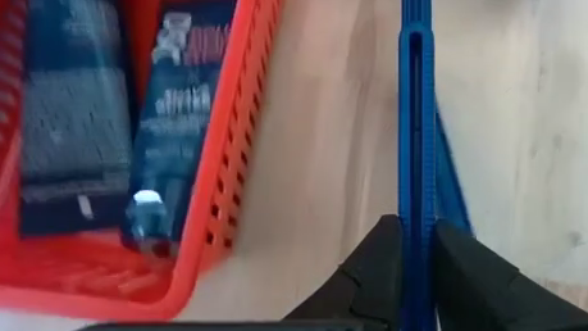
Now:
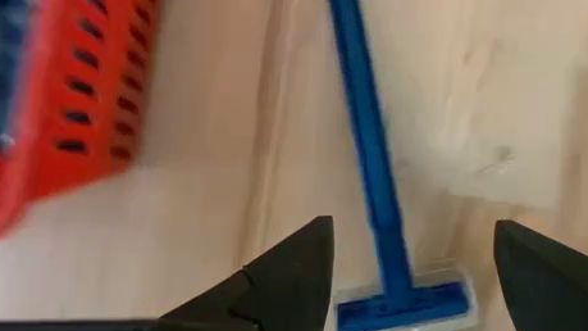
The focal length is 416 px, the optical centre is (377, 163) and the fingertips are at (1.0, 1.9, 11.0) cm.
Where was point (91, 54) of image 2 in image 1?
[226, 154]
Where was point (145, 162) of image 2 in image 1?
[239, 253]
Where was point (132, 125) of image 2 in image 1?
[236, 218]
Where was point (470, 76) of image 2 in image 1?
[538, 171]
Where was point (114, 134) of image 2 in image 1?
[227, 226]
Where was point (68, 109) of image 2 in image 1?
[213, 202]
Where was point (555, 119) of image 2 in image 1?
out of view
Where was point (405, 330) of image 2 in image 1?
out of view
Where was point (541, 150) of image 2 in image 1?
out of view
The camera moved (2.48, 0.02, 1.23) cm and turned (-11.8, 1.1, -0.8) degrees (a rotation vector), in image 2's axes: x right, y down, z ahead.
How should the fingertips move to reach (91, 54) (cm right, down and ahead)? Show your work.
In image 1: (226, 154)
Lens distortion: small
Corrected for the turn = (226, 154) rotated by (11.8, -1.1, 0.8) degrees = (213, 64)
Shift in x = 213 − 91 = 122 px
Pixels from centre = 213 − 377 = -164 px
Depth = (focal length × move right − pixels from centre × move ahead) ÷ shift = (416 × 2.48 − (-164) × 1.23) ÷ 122 = (1031.68 − (-201.72)) ÷ 122 = 1233.4 ÷ 122 = 10.1 cm
Right of the camera = (x − centre x) × depth ÷ focal length = (91 − 377) × 10.1 ÷ 416 = -6.9 cm
Down from the camera = (y − centre y) × depth ÷ focal length = (54 − 163) × 10.1 ÷ 416 = -2.6 cm
Offset = (right, down, depth) − fingertips = (-6.9, -2.6, 10.1) − (1.0, 1.9, 11.0) = (-7.9, -4.5, -0.9) cm
Between the fingers? no
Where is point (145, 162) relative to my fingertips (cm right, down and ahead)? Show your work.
In image 1: (239, 253)
Lens distortion: small
Corrected for the turn = (239, 253) rotated by (11.8, -1.1, 0.8) degrees = (233, 164)
Shift in x = 233 − 145 = 88 px
Pixels from centre = 233 − 377 = -144 px
Depth = (focal length × move right − pixels from centre × move ahead) ÷ shift = (416 × 2.48 − (-144) × 1.23) ÷ 88 = (1031.68 − (-177.12)) ÷ 88 = 1208.8 ÷ 88 = 13.7 cm
Right of the camera = (x − centre x) × depth ÷ focal length = (145 − 377) × 13.7 ÷ 416 = -7.6 cm
Down from the camera = (y − centre y) × depth ÷ focal length = (162 − 163) × 13.7 ÷ 416 = 0.0 cm
Offset = (right, down, depth) − fingertips = (-7.6, 0.0, 13.7) − (1.0, 1.9, 11.0) = (-8.6, -1.9, 2.7) cm
Between the fingers? no
